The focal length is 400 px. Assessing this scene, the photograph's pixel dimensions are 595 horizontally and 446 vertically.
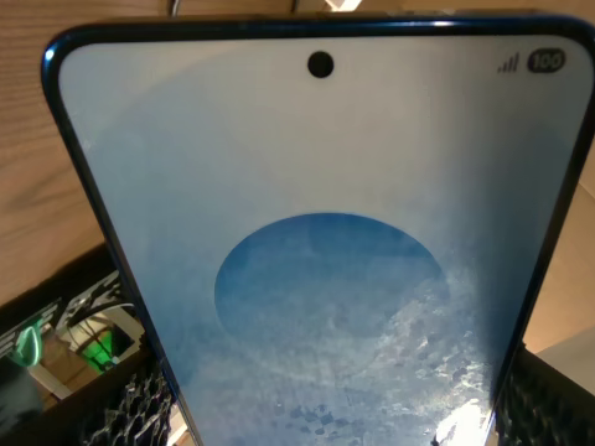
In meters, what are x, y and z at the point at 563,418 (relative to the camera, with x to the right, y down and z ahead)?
(0.044, 0.033, 0.063)

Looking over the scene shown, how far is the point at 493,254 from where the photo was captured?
0.220 feet

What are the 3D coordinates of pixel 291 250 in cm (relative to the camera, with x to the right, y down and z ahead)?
(-0.1, 0.5, 7.0)

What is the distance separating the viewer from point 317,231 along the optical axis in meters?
0.07

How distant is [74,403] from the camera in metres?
0.07

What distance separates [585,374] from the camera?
2.97 meters

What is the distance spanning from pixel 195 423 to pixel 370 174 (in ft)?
0.24

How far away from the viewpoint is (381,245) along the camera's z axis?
0.225 feet

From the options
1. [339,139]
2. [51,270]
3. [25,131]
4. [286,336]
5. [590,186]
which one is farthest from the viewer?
[590,186]

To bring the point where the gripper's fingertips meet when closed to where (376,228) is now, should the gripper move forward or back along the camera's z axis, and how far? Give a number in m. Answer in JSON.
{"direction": "back", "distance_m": 0.028}

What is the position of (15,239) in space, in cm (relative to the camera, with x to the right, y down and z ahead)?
(-19.9, 1.2, 30.4)

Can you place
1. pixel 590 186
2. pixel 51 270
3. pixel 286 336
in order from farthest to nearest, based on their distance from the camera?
pixel 590 186 → pixel 51 270 → pixel 286 336

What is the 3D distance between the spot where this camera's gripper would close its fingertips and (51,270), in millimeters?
393

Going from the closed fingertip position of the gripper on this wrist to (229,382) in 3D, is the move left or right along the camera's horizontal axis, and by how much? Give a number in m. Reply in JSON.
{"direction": "left", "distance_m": 0.023}

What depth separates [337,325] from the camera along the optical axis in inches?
3.07

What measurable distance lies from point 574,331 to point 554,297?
0.10 meters

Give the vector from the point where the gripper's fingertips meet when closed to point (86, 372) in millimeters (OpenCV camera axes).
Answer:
(-214, 113, 319)

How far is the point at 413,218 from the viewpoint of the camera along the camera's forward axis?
0.214 feet

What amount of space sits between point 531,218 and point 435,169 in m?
0.02

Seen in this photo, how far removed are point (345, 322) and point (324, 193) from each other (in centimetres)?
2.8

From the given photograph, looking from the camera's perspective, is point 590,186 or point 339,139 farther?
point 590,186

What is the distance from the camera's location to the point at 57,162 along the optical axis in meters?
0.27

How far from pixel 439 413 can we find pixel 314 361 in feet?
0.11

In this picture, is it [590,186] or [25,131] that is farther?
[590,186]

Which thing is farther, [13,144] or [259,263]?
[13,144]

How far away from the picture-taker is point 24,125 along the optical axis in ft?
0.73
